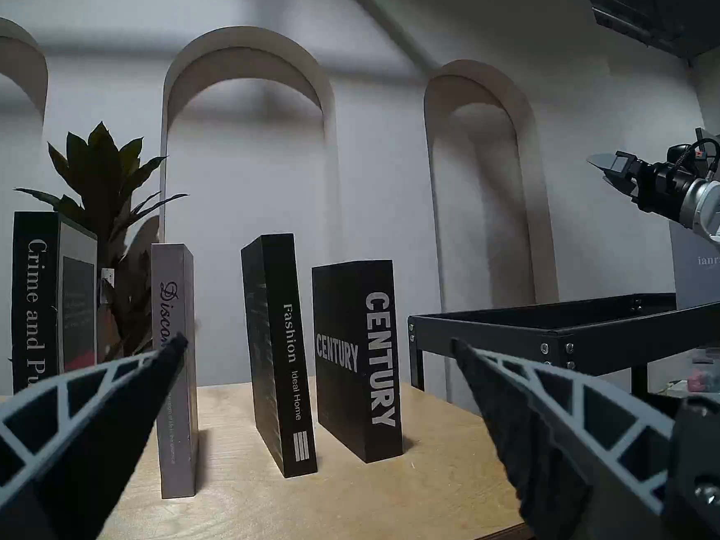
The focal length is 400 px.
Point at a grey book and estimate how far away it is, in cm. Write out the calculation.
Position in the image: (172, 259)
Endpoints: (171, 243), (178, 497)
Size in pixels = √((178 - 171)² + (497 - 243)²) = 254 px
Physical size ≈ 23.8 cm
Depth = focal length × physical size / size in pixels = 400 × 23.8 / 254 = 37.5 cm
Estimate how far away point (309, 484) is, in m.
0.375
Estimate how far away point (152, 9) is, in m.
1.727
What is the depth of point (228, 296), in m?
1.849
